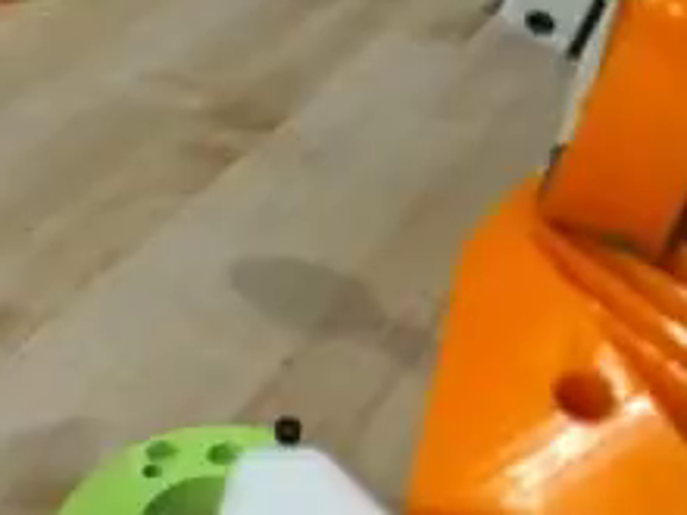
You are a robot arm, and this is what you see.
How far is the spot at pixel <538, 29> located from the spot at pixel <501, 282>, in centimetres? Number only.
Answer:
12.2
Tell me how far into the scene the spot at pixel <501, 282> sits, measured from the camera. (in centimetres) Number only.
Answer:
15.8
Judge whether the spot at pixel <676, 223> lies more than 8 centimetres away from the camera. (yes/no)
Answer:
Yes.
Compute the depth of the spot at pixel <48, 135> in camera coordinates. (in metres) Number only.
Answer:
0.578
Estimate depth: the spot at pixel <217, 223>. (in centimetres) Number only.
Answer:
51.3
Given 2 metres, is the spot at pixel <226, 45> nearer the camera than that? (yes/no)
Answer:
Yes.
